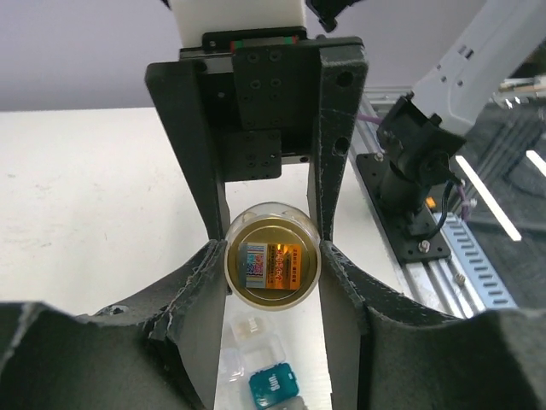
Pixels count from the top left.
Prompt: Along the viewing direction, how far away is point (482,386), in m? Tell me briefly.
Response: Measured from the camera, point (482,386) is 0.037 metres away.

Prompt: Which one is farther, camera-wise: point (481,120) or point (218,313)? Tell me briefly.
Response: Checking point (481,120) against point (218,313), the farther from the camera turns out to be point (481,120).

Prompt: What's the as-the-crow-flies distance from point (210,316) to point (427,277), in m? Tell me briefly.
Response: The direct distance between point (210,316) and point (427,277) works out to 0.362 metres.

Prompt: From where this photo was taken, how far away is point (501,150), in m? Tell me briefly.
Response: Point (501,150) has a depth from the camera of 0.574 metres.

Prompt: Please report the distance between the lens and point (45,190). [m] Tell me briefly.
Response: Seen from the camera, point (45,190) lies at a depth of 0.453 metres.

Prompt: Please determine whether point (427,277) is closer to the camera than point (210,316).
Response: No.

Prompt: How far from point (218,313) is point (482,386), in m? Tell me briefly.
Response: The distance separating point (482,386) and point (218,313) is roughly 0.096 metres.

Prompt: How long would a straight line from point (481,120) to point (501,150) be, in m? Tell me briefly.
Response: The Euclidean distance from point (481,120) to point (501,150) measures 0.087 metres.

